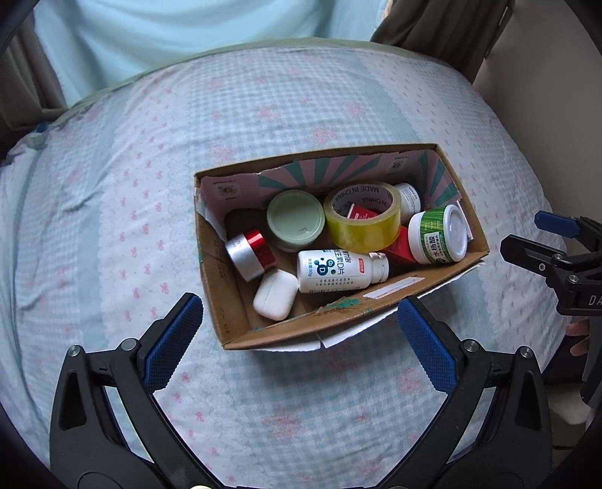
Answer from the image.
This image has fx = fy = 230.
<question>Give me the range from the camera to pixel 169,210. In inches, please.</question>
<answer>approximately 11.4 in</answer>
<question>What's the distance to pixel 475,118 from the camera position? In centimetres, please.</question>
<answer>approximately 44.9 cm</answer>
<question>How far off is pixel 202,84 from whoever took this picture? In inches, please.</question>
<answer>approximately 15.2 in</answer>
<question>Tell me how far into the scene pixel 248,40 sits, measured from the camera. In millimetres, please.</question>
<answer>approximately 607 mm</answer>
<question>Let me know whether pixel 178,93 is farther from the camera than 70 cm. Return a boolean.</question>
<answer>false</answer>
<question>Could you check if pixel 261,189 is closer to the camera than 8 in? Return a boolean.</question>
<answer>false</answer>
